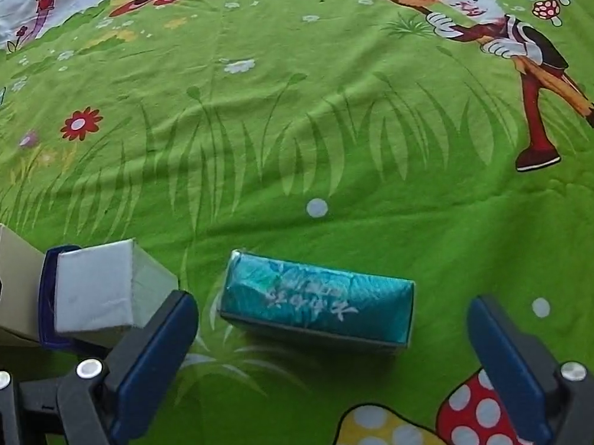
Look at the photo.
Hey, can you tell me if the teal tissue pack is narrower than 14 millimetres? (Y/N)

N

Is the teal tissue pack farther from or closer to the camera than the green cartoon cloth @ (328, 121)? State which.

closer

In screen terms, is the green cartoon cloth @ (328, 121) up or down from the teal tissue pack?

up

